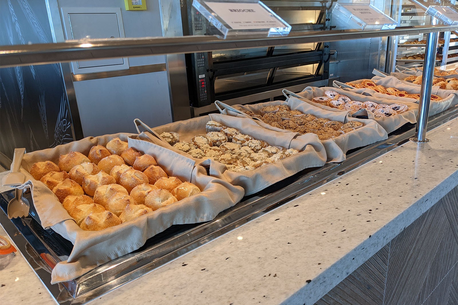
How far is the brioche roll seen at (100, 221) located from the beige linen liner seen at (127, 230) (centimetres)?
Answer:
7
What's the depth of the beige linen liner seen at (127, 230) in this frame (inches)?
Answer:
37
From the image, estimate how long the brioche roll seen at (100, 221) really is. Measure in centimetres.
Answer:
8
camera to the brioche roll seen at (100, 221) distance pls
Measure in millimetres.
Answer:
964
